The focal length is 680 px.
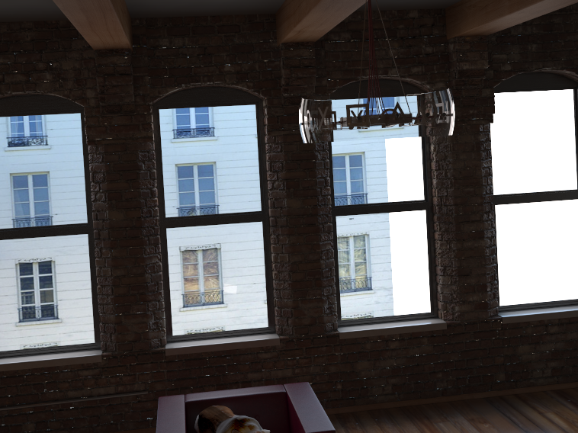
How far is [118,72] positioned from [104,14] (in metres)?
1.35

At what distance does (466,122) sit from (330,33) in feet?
4.66

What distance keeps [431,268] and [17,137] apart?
3729mm

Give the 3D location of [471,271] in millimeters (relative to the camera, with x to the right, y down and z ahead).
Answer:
(1589, 476, 6005)

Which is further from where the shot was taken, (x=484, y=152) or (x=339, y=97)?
(x=484, y=152)

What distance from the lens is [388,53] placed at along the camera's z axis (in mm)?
5650

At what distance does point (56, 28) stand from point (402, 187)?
3213 mm

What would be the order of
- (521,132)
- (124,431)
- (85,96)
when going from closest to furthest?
(85,96) < (124,431) < (521,132)

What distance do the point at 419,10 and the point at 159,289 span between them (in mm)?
3206

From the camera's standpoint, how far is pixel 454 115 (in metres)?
3.42

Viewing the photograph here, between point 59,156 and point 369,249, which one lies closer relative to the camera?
point 59,156

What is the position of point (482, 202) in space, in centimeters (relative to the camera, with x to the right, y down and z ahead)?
(168, -13, 596)

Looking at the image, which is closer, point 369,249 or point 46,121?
point 46,121

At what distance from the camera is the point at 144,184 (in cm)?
549

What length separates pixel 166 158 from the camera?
5.67 metres

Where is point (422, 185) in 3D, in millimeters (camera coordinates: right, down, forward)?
(1184, -278, 6059)

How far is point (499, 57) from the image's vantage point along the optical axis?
19.1 feet

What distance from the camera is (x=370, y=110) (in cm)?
317

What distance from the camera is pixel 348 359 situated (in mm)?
5895

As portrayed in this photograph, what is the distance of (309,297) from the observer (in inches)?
228

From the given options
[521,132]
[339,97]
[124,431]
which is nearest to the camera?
[339,97]

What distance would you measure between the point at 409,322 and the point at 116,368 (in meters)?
2.53

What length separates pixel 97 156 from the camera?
5.42m
